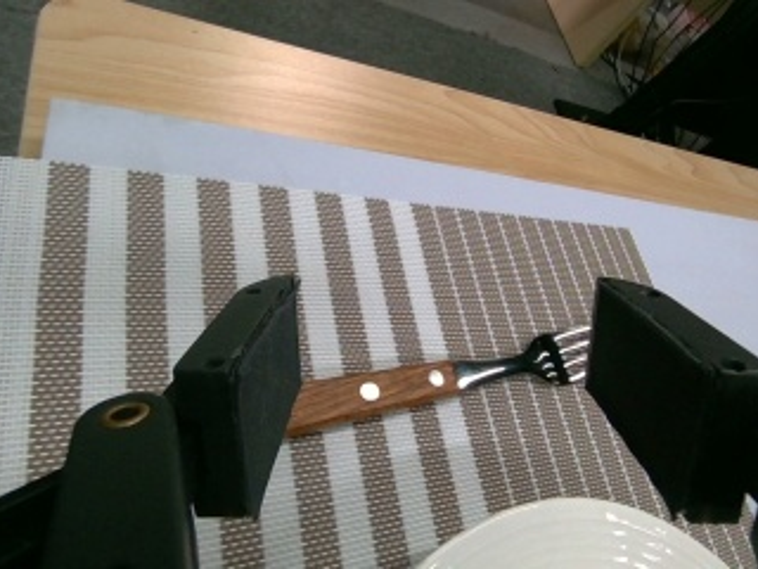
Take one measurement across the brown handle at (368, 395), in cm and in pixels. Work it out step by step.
Physical size ~ 1.3 cm
Endpoints: (363, 374), (373, 413)
Size in the image = sqrt((373 - 363)**2 + (413 - 374)**2) = 40 px
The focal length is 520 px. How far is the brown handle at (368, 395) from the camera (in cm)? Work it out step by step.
Depth = focal length * physical size / size in the image = 520 * 1.3 / 40 = 16.9 cm
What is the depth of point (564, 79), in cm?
184.7
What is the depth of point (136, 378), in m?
0.152
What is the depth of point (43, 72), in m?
0.205
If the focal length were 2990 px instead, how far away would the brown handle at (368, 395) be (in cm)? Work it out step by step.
Depth = focal length * physical size / size in the image = 2990 * 1.3 / 40 = 97.2 cm
